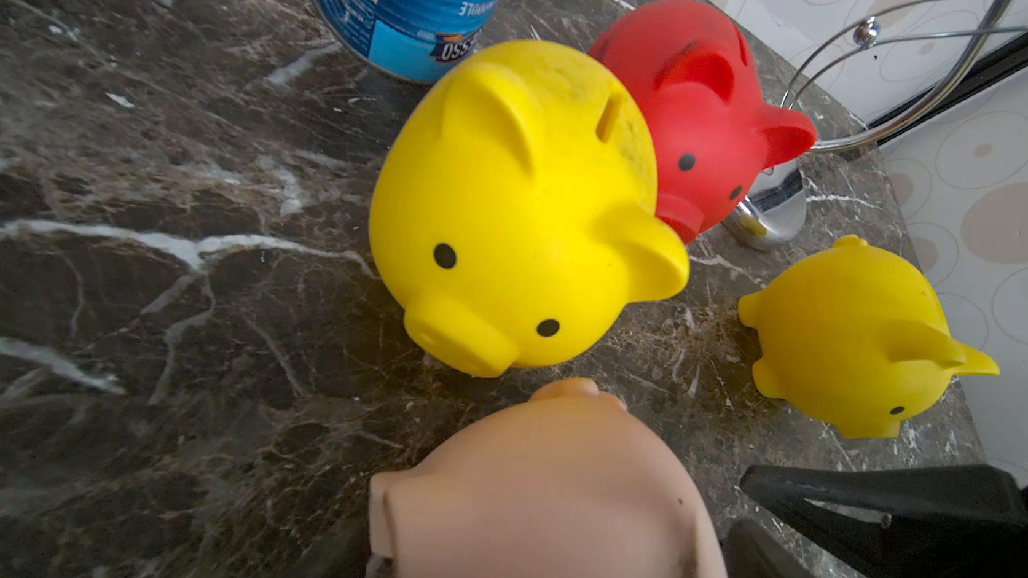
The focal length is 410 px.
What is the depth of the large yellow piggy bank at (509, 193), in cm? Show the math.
True span ≈ 8.5 cm
Endpoints: (451, 70), (584, 349)
Span in pixels = sqrt((584 - 451)^2 + (349 - 70)^2) = 309 px
Distance = focal length * true span / span in pixels = 410 * 8.5 / 309 = 11.3 cm
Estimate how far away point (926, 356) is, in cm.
22.3
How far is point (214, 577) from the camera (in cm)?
12.7
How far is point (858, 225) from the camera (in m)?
0.511
